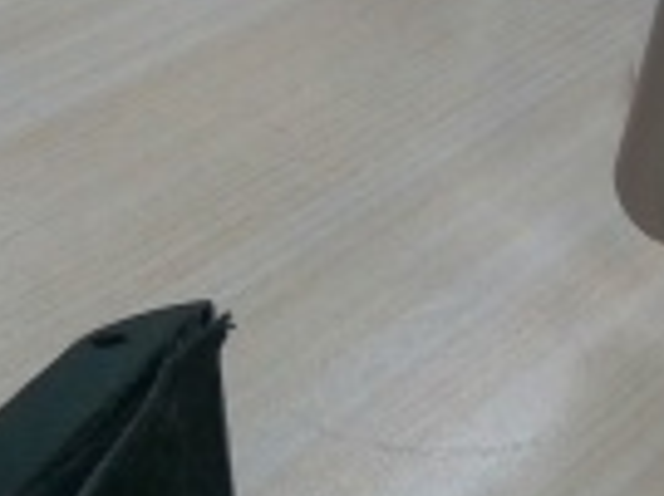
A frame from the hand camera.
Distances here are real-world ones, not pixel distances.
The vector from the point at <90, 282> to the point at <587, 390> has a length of three inches.
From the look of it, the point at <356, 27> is eight inches from the camera.
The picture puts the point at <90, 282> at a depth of seven inches.
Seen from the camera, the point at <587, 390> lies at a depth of six inches.
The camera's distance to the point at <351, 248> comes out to seven inches.
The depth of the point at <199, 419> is four inches.
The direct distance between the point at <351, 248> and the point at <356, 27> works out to two inches.
